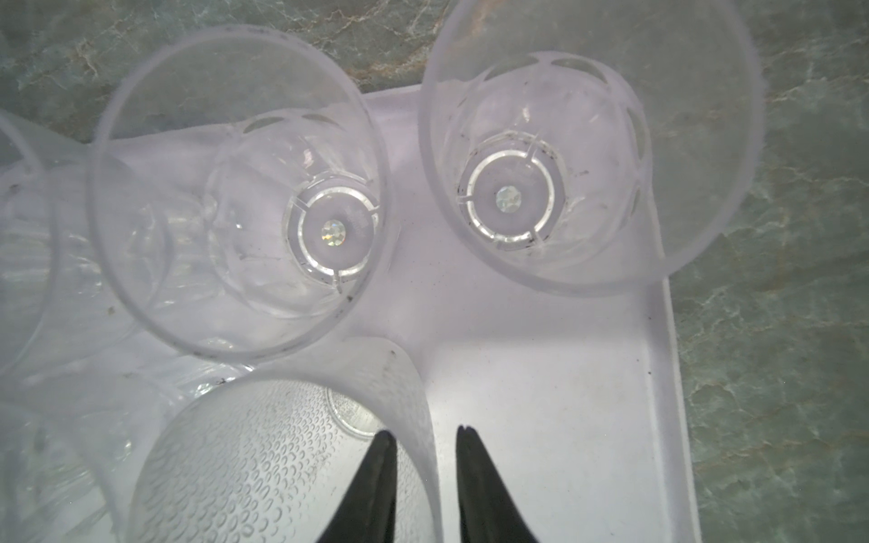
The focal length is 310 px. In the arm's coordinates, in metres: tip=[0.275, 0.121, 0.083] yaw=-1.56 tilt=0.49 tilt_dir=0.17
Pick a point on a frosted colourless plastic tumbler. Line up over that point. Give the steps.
Frosted colourless plastic tumbler: pixel (575, 170)
Spot straight below the gripper: (433, 368)
Offset right in the picture ≈ 0.076 m
Offset up in the picture ≈ 0.100 m
Picture right, in the arm's axes = (cos(yaw), sin(yaw)) = (cos(-1.56), sin(-1.56)) = (0.011, -1.000)
Picture up, in the arm's axes = (-sin(yaw), cos(yaw)) = (1.000, 0.011)
Move = offset right × picture right + offset up × picture up = 0.076 × (0.011, -1.000) + 0.100 × (1.000, 0.011) = (0.101, -0.075) m
New position = tip + move = (0.275, 0.121) + (0.101, -0.075) = (0.376, 0.046) m
Length of the move = √(0.101² + (-0.075)²) = 0.126 m
Lined up before moving (within 0.02 m)? 0.126 ≥ 0.02, so no
